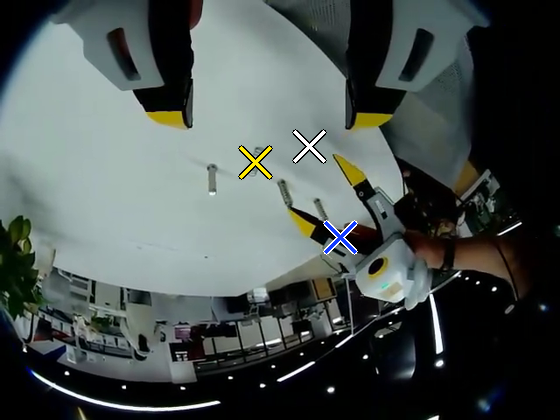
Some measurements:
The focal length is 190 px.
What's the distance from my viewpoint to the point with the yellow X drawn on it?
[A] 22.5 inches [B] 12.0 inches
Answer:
B
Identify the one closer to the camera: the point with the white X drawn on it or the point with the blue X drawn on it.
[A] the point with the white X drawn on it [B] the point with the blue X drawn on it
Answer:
B
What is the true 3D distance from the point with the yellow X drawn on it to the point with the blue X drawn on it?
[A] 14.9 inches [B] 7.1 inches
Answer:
B
